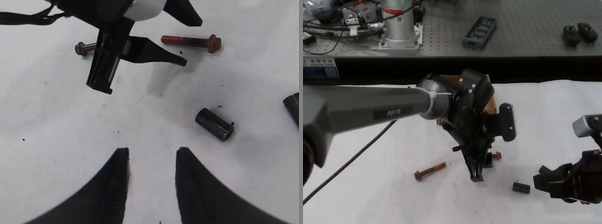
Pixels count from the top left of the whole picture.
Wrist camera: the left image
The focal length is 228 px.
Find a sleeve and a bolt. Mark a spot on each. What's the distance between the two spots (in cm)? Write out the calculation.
Sleeve: at (214, 124), depth ≈ 21.6 cm
Bolt: at (191, 42), depth ≈ 26.1 cm
Difference across the image ≈ 9.0 cm
Depth difference = 26.1 − 21.6 = 4.5 cm
Total distance = √(difference across the image² + depth difference²) = √(9.0² + 4.5²) = 10.1 cm
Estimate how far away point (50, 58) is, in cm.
35.5
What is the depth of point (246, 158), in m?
0.207
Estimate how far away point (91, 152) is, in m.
0.270
